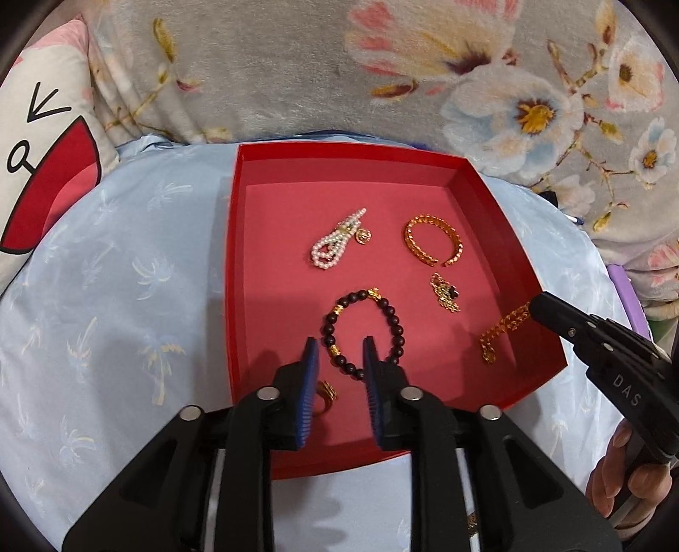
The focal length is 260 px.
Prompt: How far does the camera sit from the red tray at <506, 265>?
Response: Approx. 21.8cm

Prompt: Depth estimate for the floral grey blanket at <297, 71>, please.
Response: Approx. 23.1cm

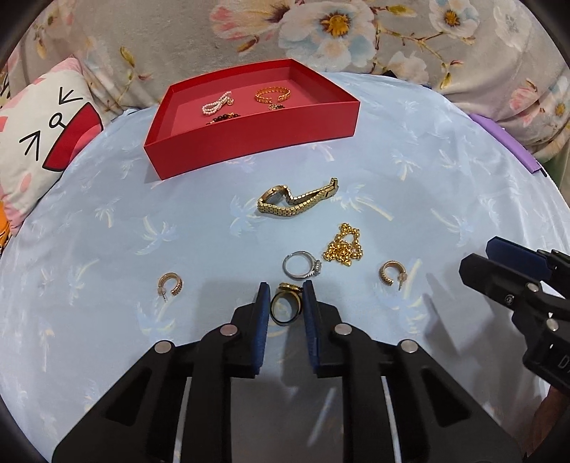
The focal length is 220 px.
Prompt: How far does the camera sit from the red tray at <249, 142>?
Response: Approx. 21.5cm

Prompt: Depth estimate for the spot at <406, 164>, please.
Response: Approx. 21.4cm

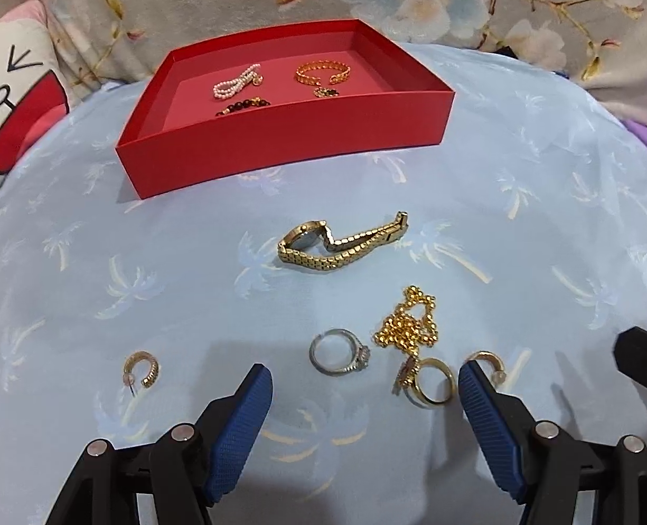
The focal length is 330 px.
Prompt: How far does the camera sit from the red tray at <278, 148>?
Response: Approx. 21.2cm

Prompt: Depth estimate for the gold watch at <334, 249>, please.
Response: Approx. 16.2cm

